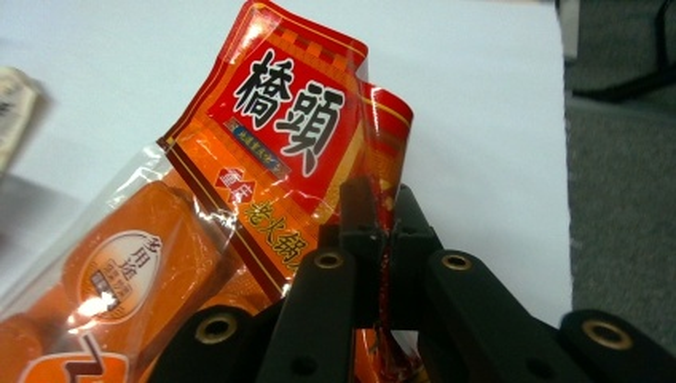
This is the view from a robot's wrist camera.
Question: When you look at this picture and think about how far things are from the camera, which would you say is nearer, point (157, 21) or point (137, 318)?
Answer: point (137, 318)

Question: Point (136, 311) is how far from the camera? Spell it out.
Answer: twelve centimetres

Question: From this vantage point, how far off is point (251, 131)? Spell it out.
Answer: fifteen centimetres

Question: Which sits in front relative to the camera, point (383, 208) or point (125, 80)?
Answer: point (383, 208)

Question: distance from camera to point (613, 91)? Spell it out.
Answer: one hundred ten centimetres

